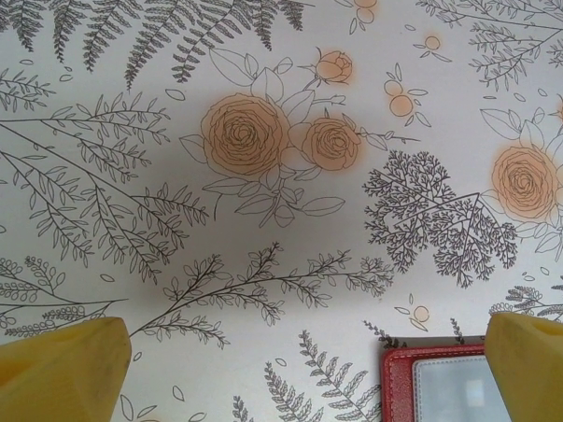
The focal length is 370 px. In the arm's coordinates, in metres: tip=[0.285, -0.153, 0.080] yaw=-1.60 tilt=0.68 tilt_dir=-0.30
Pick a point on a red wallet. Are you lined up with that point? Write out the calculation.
Red wallet: pixel (397, 361)
Where the gripper would land if it went straight down: (275, 307)
Gap right in the picture ≈ 0.052 m
Gap up in the picture ≈ -0.024 m
Picture right, in the arm's axes = (cos(yaw), sin(yaw)) = (cos(-1.60), sin(-1.60)) = (-0.029, -1.000)
Picture up, in the arm's axes = (-sin(yaw), cos(yaw)) = (1.000, -0.029)
Move = gap right * picture right + gap up * picture up = 0.052 * (-0.029, -1.000) + (-0.024) * (1.000, -0.029) = (-0.026, -0.051) m
Target = tip + move = (0.285, -0.153) + (-0.026, -0.051) = (0.259, -0.204) m
Length of the move = sqrt((-0.026)^2 + (-0.051)^2) = 0.057 m
Lined up (within 0.02 m)? 0.057 >= 0.02, so no
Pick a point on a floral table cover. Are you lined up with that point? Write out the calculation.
Floral table cover: pixel (300, 174)
Where the gripper would land if it went straight down: (275, 307)
Gap right in the picture ≈ 0.011 m
Gap up in the picture ≈ 0.060 m
Picture right, in the arm's axes = (cos(yaw), sin(yaw)) = (cos(-1.60), sin(-1.60)) = (-0.029, -1.000)
Picture up, in the arm's axes = (-sin(yaw), cos(yaw)) = (1.000, -0.029)
Move = gap right * picture right + gap up * picture up = 0.011 * (-0.029, -1.000) + 0.060 * (1.000, -0.029) = (0.060, -0.013) m
Target = tip + move = (0.285, -0.153) + (0.060, -0.013) = (0.345, -0.166) m
Length of the move = sqrt(0.060^2 + (-0.013)^2) = 0.061 m
Lined up (within 0.02 m)? 0.061 >= 0.02, so no
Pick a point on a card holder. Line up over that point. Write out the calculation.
Card holder: pixel (455, 389)
Where the gripper would land if it went straight down: (275, 307)
Gap right in the picture ≈ 0.081 m
Gap up in the picture ≈ -0.039 m
Picture right, in the arm's axes = (cos(yaw), sin(yaw)) = (cos(-1.60), sin(-1.60)) = (-0.029, -1.000)
Picture up, in the arm's axes = (-sin(yaw), cos(yaw)) = (1.000, -0.029)
Move = gap right * picture right + gap up * picture up = 0.081 * (-0.029, -1.000) + (-0.039) * (1.000, -0.029) = (-0.041, -0.080) m
Target = tip + move = (0.285, -0.153) + (-0.041, -0.080) = (0.244, -0.233) m
Length of the move = sqrt((-0.041)^2 + (-0.080)^2) = 0.090 m
Lined up before moving (within 0.02 m)? 0.090 >= 0.02, so no
